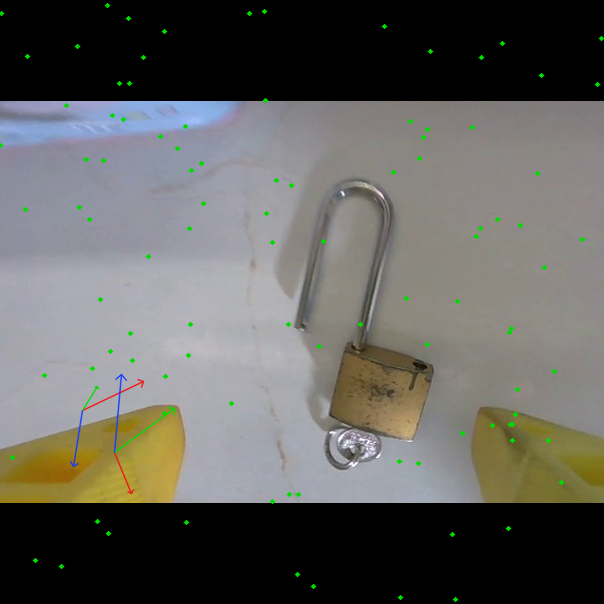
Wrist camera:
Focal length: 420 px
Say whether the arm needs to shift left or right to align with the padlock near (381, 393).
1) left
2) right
2
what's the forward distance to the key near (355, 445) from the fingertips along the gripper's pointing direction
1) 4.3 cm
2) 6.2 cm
1
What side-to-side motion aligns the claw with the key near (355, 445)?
right by 1.0 cm
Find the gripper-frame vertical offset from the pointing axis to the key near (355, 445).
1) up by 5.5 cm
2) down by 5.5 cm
2
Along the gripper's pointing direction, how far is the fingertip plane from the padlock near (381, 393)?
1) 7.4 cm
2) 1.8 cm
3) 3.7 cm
3
